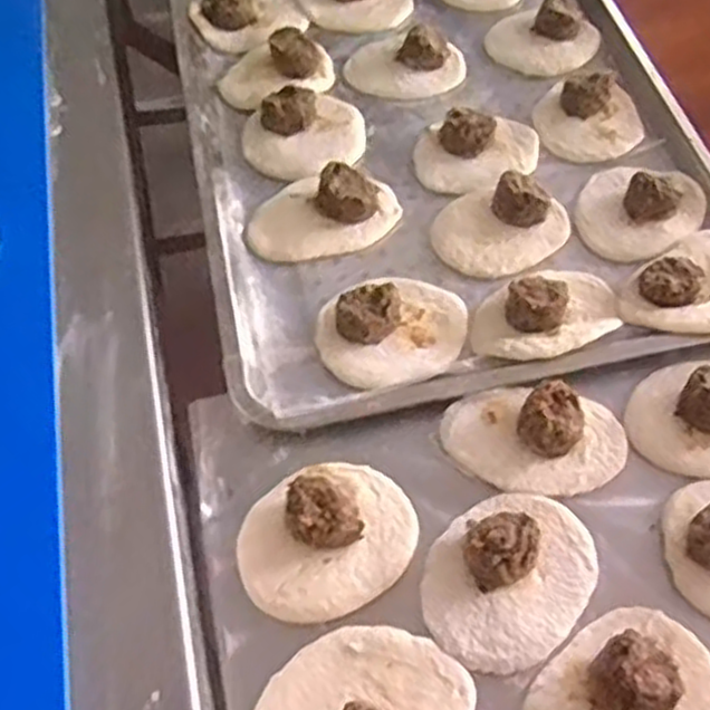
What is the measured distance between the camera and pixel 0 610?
0.46 metres

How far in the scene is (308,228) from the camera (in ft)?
2.02

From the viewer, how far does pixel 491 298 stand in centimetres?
57.9

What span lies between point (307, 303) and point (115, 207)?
0.15 meters

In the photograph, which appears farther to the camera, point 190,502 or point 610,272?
point 610,272

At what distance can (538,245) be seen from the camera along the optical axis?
1.998 ft

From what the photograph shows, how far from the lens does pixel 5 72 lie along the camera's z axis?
731 millimetres

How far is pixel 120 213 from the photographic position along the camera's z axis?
0.61 meters

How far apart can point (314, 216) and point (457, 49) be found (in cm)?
23.4

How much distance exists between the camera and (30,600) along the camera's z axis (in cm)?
46.1

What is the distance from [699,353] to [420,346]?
191 millimetres

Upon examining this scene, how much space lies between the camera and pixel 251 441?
52.7 centimetres

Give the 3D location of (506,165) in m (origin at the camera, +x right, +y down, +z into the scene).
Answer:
(0.119, -0.149, 0.650)

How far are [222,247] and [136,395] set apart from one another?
5.55 inches

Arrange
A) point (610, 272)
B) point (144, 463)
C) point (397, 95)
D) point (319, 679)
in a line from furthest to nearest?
point (397, 95) → point (610, 272) → point (144, 463) → point (319, 679)

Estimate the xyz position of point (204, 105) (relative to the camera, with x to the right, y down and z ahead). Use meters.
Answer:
(-0.118, -0.200, 0.693)

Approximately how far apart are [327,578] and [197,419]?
146 mm

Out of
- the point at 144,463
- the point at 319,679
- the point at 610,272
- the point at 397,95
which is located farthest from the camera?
the point at 397,95

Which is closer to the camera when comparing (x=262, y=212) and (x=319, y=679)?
(x=319, y=679)

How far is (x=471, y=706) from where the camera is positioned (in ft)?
1.36

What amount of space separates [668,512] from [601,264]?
0.673 ft

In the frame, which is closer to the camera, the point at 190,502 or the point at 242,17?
the point at 190,502

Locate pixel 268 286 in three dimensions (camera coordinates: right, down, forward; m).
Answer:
(-0.058, -0.048, 0.596)
